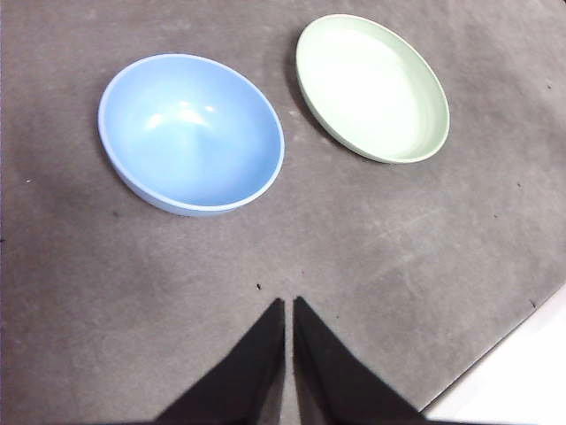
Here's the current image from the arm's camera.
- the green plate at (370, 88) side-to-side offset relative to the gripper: 0.10 metres right
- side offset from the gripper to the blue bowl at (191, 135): 0.09 metres left
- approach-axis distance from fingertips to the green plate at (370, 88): 0.40 metres
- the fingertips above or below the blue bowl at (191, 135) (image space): below
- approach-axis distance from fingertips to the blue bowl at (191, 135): 0.24 metres
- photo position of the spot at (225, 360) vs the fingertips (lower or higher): lower
